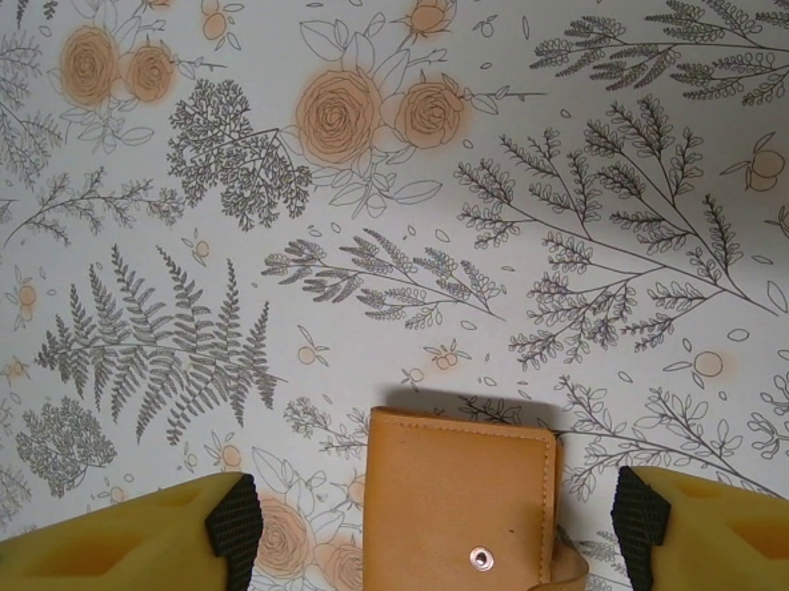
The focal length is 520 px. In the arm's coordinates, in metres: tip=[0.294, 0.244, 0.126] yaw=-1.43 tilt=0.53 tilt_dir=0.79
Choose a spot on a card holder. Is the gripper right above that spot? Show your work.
Card holder: at (460, 509)
Going straight down, the gripper lands at: (532, 380)
Error right in the image ≈ -0.026 m
Error up in the image ≈ -0.048 m
Image right, in the arm's axes = (cos(yaw), sin(yaw)) = (cos(-1.43), sin(-1.43)) = (0.140, -0.990)
Image up, in the arm's axes = (-sin(yaw), cos(yaw)) = (0.990, 0.140)
Move = error right × image right + error up × image up = -0.026 × (0.140, -0.990) + (-0.048) × (0.990, 0.140) = (-0.051, 0.019) m
Target = tip + move = (0.294, 0.244) + (-0.051, 0.019) = (0.243, 0.263) m
Length of the move = √((-0.051)² + 0.019²) = 0.054 m
Lined up (within 0.02 m)? 0.054 ≥ 0.02, so no
